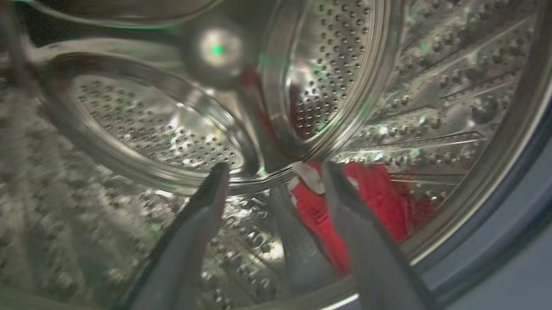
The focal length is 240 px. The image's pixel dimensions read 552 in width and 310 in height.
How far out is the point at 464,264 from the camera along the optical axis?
14.5 cm

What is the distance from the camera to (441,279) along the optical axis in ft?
0.502

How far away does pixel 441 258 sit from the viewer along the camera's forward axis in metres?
0.160

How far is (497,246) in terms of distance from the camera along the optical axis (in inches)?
5.08

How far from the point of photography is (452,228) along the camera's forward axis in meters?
0.165
